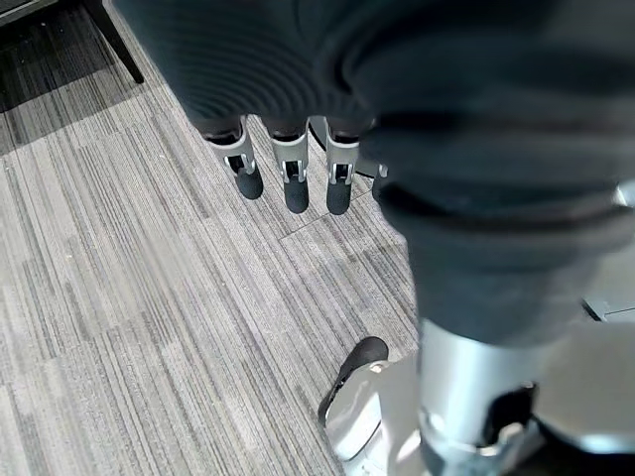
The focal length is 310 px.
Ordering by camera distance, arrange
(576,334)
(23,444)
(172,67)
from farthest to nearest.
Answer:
(23,444) > (576,334) > (172,67)

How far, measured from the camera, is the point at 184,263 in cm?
61.2

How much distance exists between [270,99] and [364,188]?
0.606 meters

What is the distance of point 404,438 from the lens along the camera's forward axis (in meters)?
0.216

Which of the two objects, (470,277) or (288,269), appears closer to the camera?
(470,277)

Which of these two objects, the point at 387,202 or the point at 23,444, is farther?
the point at 23,444

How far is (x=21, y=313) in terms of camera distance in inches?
22.72

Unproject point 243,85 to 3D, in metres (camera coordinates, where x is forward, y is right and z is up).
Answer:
(0.071, -0.019, 0.039)

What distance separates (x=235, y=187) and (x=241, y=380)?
0.386m

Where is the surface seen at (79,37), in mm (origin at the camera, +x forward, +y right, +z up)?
(787, -631, 564)

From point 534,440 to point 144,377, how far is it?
61.1 centimetres

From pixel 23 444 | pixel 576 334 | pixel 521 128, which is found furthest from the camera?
pixel 23 444

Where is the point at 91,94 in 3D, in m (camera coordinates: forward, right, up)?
(0.733, -0.554, 0.384)

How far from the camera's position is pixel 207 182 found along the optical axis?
666 millimetres

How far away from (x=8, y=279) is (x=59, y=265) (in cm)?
9.8

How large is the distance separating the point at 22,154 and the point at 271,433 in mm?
799

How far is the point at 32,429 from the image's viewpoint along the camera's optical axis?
1.715ft

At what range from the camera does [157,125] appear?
27.91 inches

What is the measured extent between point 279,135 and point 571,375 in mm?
134

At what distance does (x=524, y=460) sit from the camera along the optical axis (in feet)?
0.337

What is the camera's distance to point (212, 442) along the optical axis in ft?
1.713

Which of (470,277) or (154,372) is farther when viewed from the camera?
(154,372)

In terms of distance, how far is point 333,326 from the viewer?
58.0 centimetres
